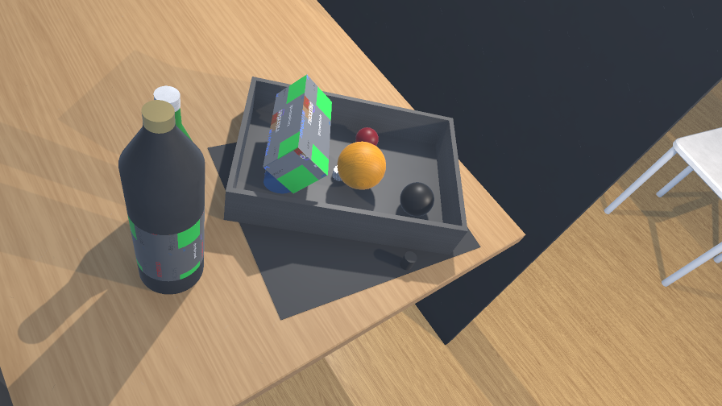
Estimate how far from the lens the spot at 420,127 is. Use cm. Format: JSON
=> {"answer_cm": 97.6}
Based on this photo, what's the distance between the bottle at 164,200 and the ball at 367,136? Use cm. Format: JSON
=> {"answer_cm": 46.5}
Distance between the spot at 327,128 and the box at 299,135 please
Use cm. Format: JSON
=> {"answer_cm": 10.0}
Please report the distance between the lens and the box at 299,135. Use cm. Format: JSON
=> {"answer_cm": 73.3}
